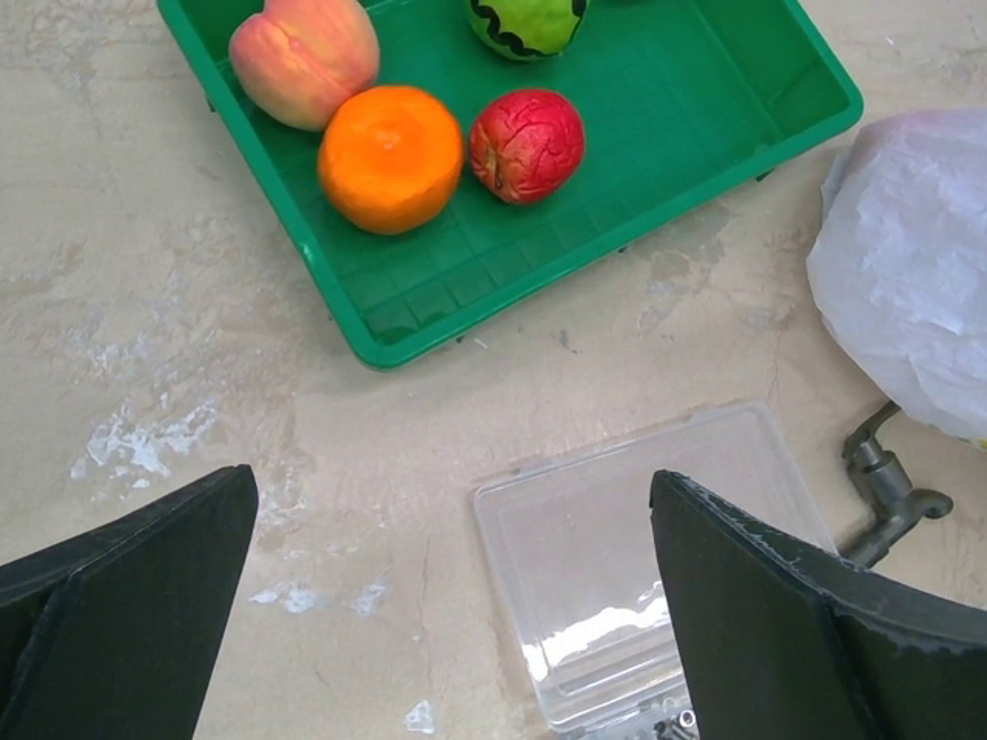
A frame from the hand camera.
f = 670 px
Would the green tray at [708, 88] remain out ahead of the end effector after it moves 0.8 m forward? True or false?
false
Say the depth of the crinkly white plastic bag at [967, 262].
Its depth is about 0.361 m.
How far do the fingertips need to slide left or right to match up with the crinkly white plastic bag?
Close to 0.274 m to the right.
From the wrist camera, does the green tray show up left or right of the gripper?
Pretty sure it's right.
